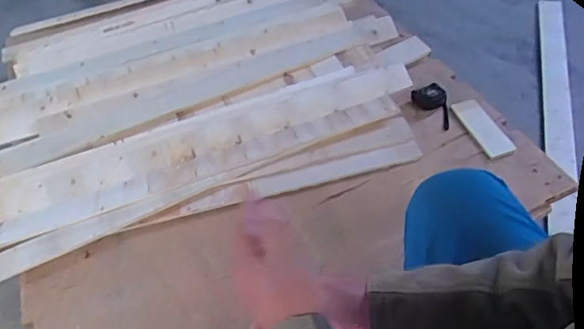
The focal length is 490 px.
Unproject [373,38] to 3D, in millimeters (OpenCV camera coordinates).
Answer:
(234, -363, 1414)

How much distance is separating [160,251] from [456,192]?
61.3cm

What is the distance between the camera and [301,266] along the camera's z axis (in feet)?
3.144

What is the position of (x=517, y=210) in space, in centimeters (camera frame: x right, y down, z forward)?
(30.6, 6.3, 66.8)

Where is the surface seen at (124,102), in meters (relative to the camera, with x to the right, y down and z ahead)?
(-0.450, -0.167, 1.321)

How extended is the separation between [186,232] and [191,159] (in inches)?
7.11

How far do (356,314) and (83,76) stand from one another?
1122mm

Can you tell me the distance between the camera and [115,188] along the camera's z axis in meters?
1.086

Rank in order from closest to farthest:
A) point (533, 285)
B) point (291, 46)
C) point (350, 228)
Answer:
point (533, 285) < point (350, 228) < point (291, 46)

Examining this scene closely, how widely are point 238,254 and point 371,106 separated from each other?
81.1 cm

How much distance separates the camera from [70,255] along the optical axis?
3.385ft

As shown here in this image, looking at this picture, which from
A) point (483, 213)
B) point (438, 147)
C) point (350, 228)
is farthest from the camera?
point (438, 147)

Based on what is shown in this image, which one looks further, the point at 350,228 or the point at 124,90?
the point at 124,90

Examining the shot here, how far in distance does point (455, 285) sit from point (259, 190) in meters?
0.617

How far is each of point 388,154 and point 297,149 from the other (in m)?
0.209

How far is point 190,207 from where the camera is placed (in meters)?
1.062

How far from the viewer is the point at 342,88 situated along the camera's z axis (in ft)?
4.054

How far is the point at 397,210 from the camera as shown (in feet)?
3.365

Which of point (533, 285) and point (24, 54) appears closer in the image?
point (533, 285)

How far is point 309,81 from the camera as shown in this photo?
49.64 inches

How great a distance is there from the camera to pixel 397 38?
145.3 centimetres

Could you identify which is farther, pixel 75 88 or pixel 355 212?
pixel 75 88

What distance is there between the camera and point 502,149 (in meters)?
1.090
